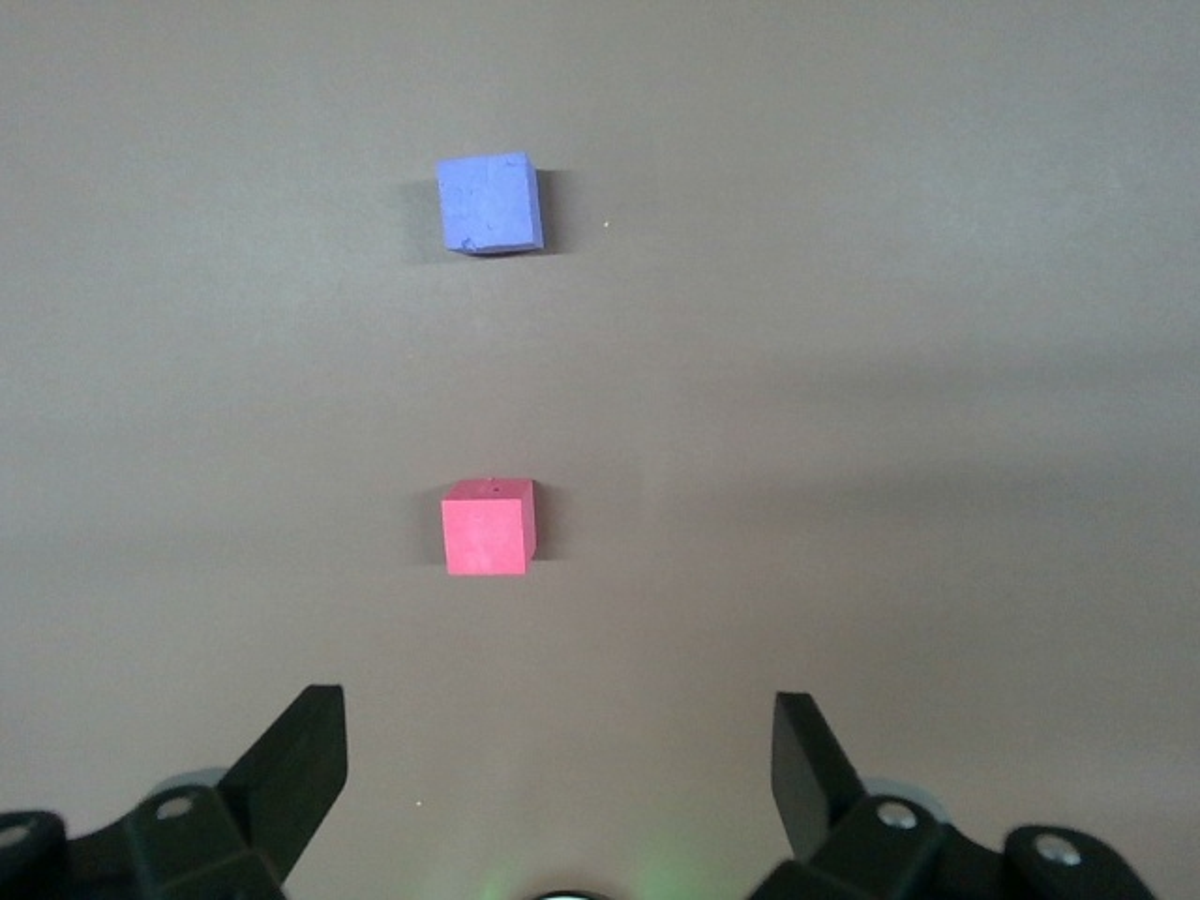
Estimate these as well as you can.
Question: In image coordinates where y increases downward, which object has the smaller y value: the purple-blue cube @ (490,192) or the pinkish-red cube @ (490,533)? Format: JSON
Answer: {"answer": "the purple-blue cube"}

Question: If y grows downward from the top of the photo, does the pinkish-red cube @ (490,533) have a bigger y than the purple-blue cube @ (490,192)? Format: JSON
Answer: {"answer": "yes"}

